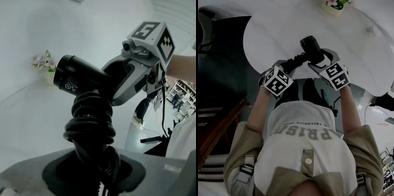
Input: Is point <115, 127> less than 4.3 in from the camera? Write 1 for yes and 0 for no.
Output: 0
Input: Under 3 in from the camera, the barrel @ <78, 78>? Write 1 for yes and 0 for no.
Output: 0
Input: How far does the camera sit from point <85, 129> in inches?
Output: About 3.1 in
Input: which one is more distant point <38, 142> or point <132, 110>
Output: Point <132, 110>
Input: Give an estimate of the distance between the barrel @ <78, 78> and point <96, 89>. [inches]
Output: About 1.4 in
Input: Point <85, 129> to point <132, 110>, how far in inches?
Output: About 12.3 in
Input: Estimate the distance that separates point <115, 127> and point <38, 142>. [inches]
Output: About 9.5 in
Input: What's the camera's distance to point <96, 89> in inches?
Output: About 4.8 in
